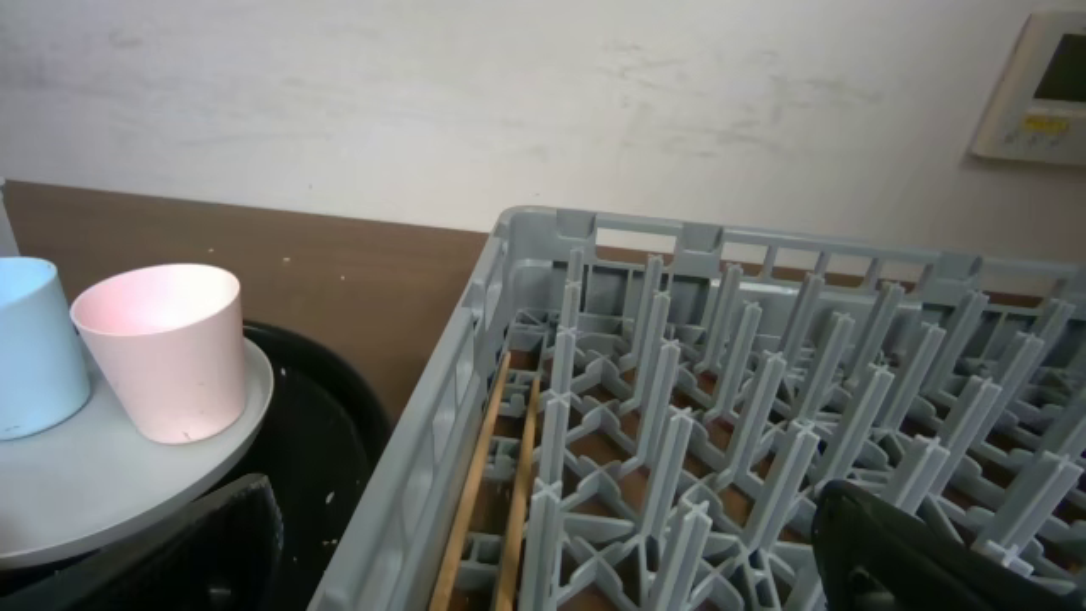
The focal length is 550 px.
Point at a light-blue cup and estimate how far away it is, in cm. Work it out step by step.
Location: (43, 370)
Opposite edges: (44, 262), (44, 428)
Apparent size = 428 - 262 = 166 px
Physical size ≈ 9.7 cm
Depth = focal length × physical size / apparent size = 550 × 9.7 / 166 = 32.1 cm
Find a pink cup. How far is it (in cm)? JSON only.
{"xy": [190, 357], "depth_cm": 28.2}
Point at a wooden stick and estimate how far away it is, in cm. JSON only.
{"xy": [450, 560], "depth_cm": 24.8}
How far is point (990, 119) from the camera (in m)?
0.506
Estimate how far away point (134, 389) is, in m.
0.283
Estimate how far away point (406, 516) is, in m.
0.204
